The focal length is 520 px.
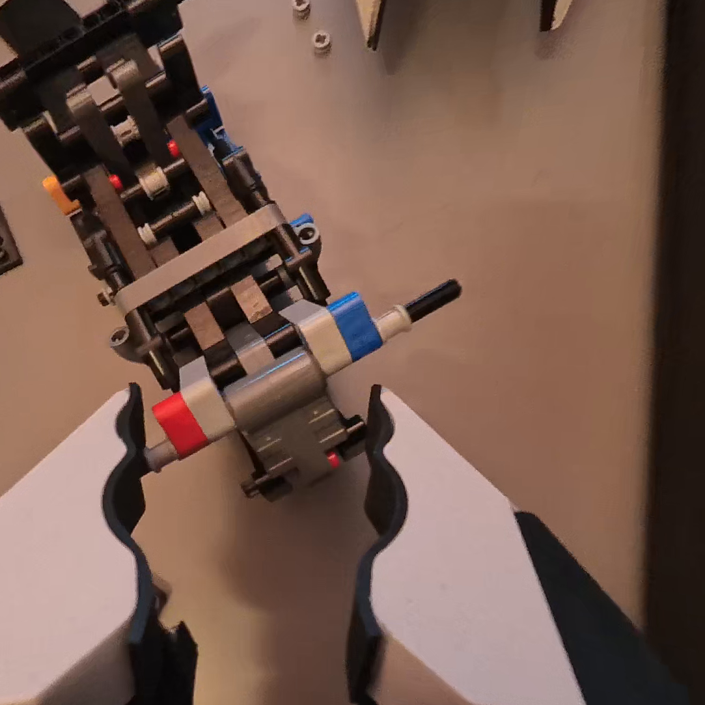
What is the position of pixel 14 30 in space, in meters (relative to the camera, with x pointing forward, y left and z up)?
(0.244, 0.156, 0.144)

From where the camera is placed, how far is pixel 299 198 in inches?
9.02

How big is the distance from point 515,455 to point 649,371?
0.056 m

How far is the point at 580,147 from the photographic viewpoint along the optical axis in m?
0.241

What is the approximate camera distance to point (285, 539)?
0.612ft

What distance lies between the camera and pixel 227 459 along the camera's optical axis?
194 mm

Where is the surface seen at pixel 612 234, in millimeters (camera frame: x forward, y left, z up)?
(230, -94, 40)

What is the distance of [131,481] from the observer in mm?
95

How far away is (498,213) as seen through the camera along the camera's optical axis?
0.231 metres

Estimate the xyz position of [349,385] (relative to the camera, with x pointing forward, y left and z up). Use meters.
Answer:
(0.206, 0.003, -0.014)

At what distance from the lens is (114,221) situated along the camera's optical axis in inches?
6.32

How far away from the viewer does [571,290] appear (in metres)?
0.222

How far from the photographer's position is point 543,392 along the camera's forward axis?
0.689 feet
